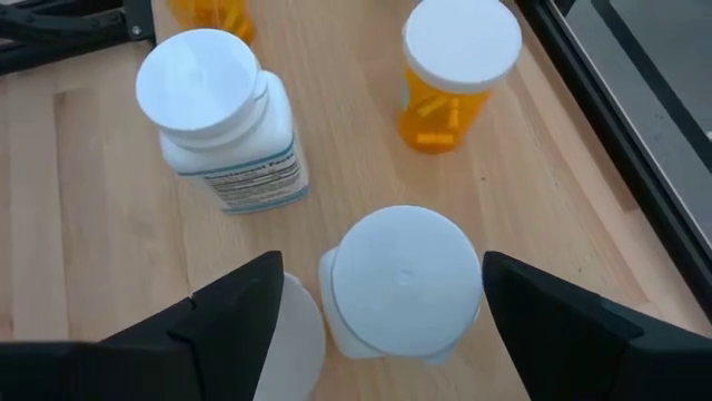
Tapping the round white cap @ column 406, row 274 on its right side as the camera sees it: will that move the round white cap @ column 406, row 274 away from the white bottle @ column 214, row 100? no
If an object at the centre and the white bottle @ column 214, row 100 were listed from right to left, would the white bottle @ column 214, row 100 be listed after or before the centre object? after
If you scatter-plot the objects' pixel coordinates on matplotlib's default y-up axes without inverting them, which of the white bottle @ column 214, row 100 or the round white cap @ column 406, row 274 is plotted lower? the white bottle
